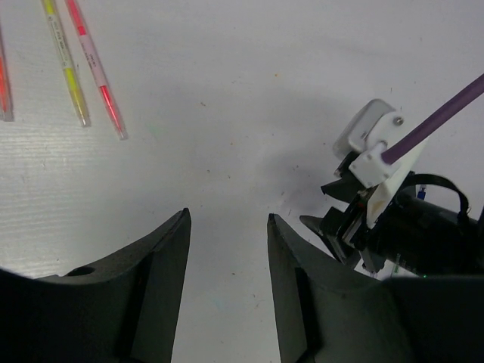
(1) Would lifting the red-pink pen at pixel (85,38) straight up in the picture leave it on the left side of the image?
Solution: yes
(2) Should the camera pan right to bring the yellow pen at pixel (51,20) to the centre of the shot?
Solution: no
